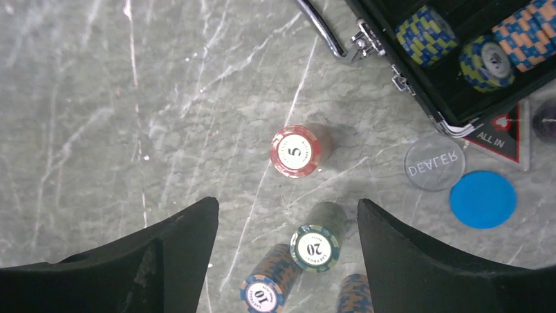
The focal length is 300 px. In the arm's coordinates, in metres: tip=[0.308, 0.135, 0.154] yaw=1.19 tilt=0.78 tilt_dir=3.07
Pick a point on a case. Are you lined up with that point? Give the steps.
Case: pixel (453, 104)
Spot straight below the gripper: (336, 165)
Error right in the picture ≈ 0.094 m
Error up in the picture ≈ 0.053 m
Picture right, in the arm's axes = (cos(yaw), sin(yaw)) = (cos(1.19), sin(1.19)) = (0.372, 0.928)
Picture up, in the arm's axes = (-sin(yaw), cos(yaw)) = (-0.928, 0.372)
Move = error right · picture right + error up · picture up = 0.094 · (0.372, 0.928) + 0.053 · (-0.928, 0.372) = (-0.014, 0.107) m
Target = tip + move = (0.308, 0.135) + (-0.014, 0.107) = (0.294, 0.242) m
Length of the move = √((-0.014)² + 0.107²) = 0.108 m
Lined up (within 0.02 m)? 0.108 ≥ 0.02, so no
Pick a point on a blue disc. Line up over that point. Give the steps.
Blue disc: pixel (482, 200)
Spot straight below the gripper: (336, 165)
Error right in the picture ≈ 0.127 m
Error up in the picture ≈ -0.026 m
Picture right, in the arm's axes = (cos(yaw), sin(yaw)) = (cos(1.19), sin(1.19)) = (0.372, 0.928)
Picture up, in the arm's axes = (-sin(yaw), cos(yaw)) = (-0.928, 0.372)
Move = error right · picture right + error up · picture up = 0.127 · (0.372, 0.928) + (-0.026) · (-0.928, 0.372) = (0.071, 0.108) m
Target = tip + move = (0.308, 0.135) + (0.071, 0.108) = (0.379, 0.243) m
Length of the move = √(0.071² + 0.108²) = 0.129 m
Lined up to begin with (within 0.02 m)? 0.129 ≥ 0.02, so no
